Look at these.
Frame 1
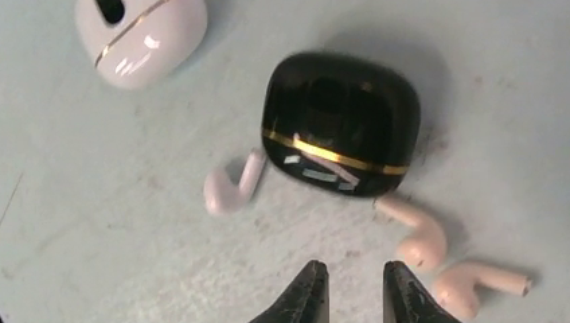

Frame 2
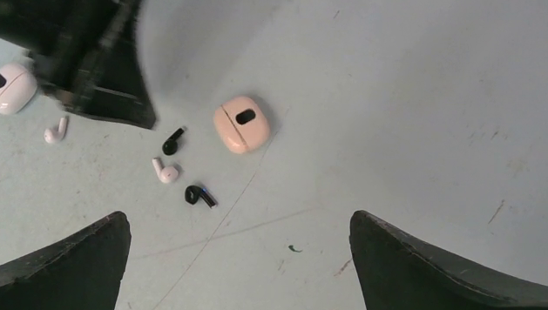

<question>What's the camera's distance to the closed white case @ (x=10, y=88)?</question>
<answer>I'd say 36.4 cm.</answer>
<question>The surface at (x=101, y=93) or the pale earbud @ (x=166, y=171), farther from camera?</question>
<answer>The pale earbud @ (x=166, y=171) is further away.</answer>
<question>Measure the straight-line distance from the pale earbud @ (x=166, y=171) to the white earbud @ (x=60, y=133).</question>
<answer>Around 12.6 cm, point to point.</answer>
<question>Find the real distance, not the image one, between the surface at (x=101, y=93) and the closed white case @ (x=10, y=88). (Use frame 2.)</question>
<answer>I'd say 17.1 cm.</answer>
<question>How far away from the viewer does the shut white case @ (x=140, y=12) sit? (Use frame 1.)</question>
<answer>Roughly 21.4 cm.</answer>
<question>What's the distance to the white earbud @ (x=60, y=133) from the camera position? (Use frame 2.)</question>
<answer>Looks like 37.0 cm.</answer>
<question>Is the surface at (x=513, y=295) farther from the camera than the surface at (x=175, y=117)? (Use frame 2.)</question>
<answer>no</answer>
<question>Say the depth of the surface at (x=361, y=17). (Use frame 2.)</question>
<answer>The surface at (x=361, y=17) sits about 39.8 cm away.</answer>
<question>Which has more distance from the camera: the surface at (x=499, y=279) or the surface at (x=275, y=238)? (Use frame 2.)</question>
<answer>Looks like the surface at (x=275, y=238).</answer>
